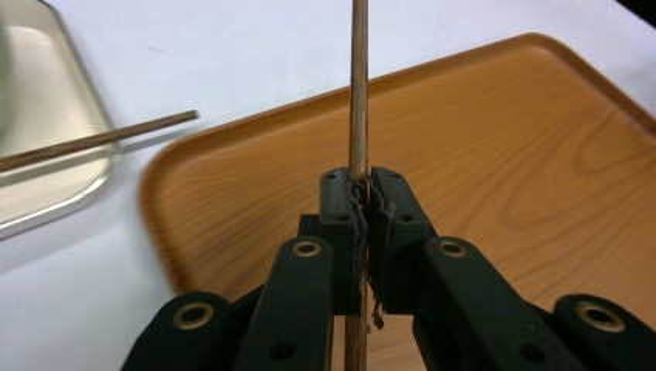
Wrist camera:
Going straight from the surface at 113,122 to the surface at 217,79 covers 65 millimeters.
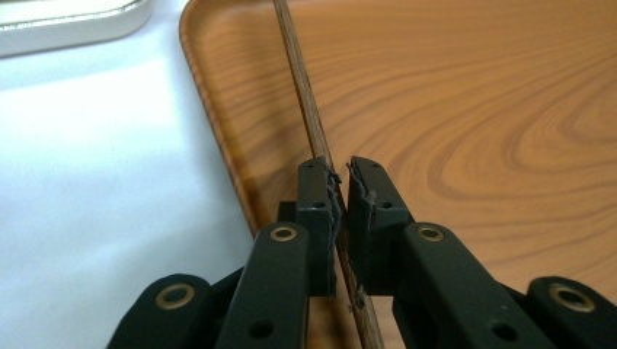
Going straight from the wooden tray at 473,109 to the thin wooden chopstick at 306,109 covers 90 millimeters.
